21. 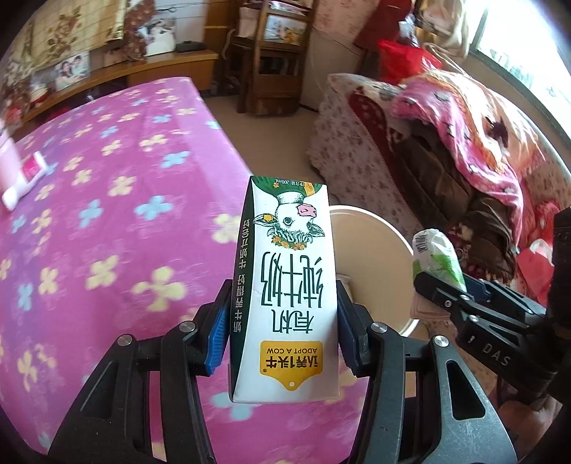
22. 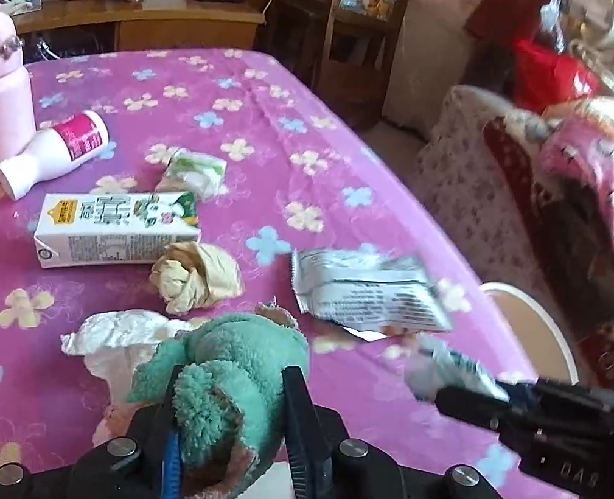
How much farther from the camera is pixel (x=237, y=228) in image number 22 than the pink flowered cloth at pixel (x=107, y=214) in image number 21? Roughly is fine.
12 cm.

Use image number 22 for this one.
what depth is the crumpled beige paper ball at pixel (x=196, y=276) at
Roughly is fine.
23 cm.

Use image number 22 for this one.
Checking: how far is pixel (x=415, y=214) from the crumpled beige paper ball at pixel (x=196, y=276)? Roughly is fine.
28 cm.

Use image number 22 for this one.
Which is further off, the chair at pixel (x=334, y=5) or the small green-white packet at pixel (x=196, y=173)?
The chair.

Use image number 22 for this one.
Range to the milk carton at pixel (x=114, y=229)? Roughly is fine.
23 cm.

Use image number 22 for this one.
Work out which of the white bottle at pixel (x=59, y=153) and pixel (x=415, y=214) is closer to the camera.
The white bottle at pixel (x=59, y=153).

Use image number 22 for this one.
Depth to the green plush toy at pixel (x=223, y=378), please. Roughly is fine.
9 cm.

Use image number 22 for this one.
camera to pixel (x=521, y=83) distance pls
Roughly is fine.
94 cm.

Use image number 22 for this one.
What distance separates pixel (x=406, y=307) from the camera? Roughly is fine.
28 cm.

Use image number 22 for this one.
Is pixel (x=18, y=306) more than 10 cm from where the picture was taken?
Yes.

